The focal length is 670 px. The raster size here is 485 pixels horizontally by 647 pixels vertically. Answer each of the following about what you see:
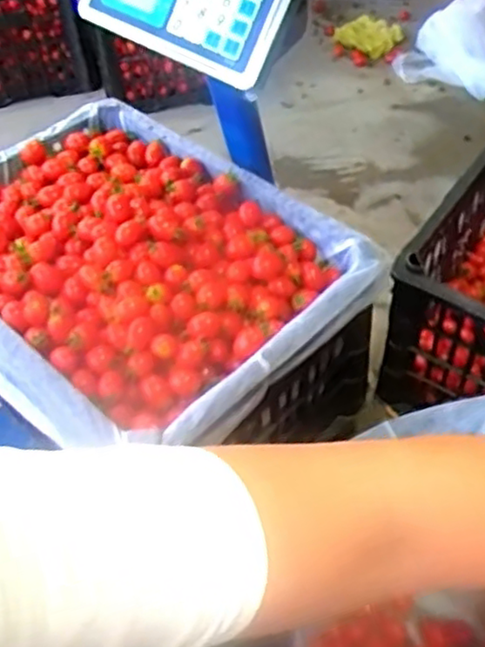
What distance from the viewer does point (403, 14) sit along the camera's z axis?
6.014 ft

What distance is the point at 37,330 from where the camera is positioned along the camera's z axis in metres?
0.65

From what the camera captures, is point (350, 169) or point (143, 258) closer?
point (143, 258)

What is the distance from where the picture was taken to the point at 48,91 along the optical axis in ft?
5.30

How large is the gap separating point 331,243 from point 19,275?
0.33m

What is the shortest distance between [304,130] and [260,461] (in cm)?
125.6

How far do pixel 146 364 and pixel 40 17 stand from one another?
3.802 feet

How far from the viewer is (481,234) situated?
107.2cm

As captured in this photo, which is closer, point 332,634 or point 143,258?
point 143,258

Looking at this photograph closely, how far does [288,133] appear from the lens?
146.0 centimetres

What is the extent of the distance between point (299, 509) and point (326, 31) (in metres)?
1.66

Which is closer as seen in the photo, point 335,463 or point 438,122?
point 335,463

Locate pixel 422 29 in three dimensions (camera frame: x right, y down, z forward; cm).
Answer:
(47.6, -77.7, 166.7)

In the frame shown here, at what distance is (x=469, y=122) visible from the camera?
1.43m

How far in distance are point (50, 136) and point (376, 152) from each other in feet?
2.53

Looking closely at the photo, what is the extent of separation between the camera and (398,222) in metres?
1.26

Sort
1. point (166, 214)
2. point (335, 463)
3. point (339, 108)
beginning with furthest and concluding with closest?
point (339, 108) → point (166, 214) → point (335, 463)

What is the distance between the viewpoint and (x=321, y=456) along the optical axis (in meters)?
0.33

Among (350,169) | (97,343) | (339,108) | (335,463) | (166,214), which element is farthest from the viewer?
(339,108)

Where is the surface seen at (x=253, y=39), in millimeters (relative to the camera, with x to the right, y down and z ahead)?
(10, -252, 570)

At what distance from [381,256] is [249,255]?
5.48 inches

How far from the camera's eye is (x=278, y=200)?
75.4cm

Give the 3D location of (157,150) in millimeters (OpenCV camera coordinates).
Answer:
(-108, -223, 843)
